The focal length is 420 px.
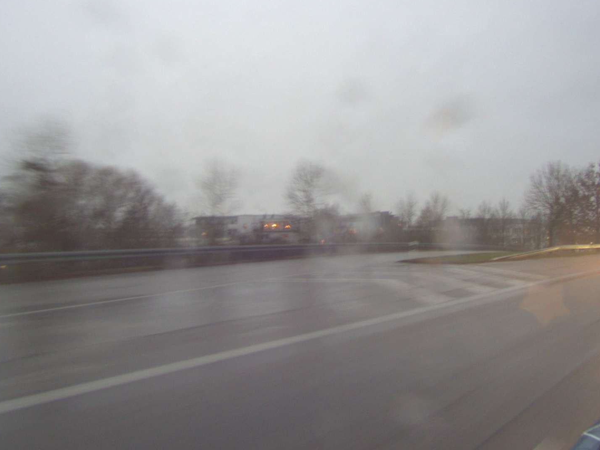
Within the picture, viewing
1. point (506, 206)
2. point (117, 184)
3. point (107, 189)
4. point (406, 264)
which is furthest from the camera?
point (506, 206)

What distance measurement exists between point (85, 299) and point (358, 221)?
33140 millimetres

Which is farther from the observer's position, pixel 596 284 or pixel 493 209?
pixel 493 209

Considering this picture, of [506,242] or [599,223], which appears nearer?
[599,223]

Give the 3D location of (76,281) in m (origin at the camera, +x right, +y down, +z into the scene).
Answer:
(-6.54, 1.58, 11.62)

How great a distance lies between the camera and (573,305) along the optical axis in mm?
8954

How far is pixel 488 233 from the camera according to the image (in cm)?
7166

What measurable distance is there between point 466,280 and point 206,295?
811cm

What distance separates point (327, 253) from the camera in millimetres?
28884

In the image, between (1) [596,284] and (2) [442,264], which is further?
(2) [442,264]

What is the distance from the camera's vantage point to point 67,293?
30.5ft

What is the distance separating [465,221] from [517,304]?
7549cm

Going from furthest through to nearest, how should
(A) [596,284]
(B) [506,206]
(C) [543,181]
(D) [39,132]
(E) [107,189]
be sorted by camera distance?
(B) [506,206] → (C) [543,181] → (E) [107,189] → (D) [39,132] → (A) [596,284]

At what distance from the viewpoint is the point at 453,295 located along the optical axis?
33.0 feet

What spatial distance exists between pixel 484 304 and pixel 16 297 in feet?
33.2

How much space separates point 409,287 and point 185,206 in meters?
16.8

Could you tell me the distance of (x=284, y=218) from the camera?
107ft

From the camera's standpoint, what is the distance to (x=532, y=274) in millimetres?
15376

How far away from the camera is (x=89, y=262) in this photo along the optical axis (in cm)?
1655

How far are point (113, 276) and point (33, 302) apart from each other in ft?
16.0

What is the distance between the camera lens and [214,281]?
12135 mm

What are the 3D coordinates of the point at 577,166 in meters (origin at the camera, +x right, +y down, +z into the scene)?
(24.73, -5.02, 39.67)

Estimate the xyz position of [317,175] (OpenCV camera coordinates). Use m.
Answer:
(1.25, -3.66, 32.06)
